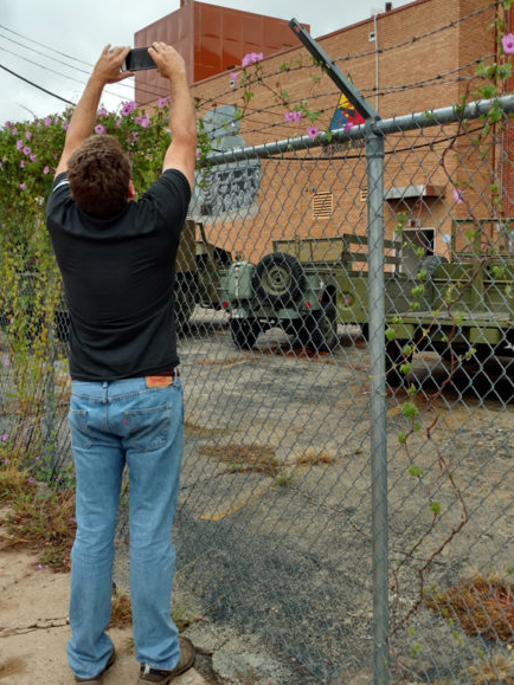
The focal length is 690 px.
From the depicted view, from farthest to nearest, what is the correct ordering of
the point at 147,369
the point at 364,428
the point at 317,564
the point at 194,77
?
the point at 194,77 → the point at 364,428 → the point at 317,564 → the point at 147,369

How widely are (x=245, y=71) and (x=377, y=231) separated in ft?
3.73

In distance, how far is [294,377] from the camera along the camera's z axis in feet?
29.6

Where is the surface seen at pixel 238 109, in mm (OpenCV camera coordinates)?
(-81, -1035, 3051)

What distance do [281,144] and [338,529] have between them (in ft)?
7.37

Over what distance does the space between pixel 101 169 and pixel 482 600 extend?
7.59ft

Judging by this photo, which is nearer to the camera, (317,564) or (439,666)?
(439,666)

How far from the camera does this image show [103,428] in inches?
90.1

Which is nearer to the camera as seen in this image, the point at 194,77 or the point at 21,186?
the point at 21,186

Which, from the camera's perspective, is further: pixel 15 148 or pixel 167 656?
pixel 15 148

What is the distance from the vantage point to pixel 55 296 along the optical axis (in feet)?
14.0

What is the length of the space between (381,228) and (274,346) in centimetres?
926

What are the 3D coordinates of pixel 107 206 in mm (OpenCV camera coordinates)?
(-468, -426, 2162)

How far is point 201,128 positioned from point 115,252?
4.32 feet

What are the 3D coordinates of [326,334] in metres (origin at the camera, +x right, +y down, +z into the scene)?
(0.99, -0.12, 9.90)

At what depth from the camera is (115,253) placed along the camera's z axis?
221 centimetres

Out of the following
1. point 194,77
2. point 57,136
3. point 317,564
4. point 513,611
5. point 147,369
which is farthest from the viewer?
point 194,77

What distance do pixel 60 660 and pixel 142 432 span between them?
3.46ft

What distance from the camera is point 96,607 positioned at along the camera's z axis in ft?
7.85

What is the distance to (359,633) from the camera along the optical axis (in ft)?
9.10

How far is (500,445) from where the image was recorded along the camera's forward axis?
5322 mm

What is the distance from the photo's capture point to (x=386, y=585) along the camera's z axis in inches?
87.8

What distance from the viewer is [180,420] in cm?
240
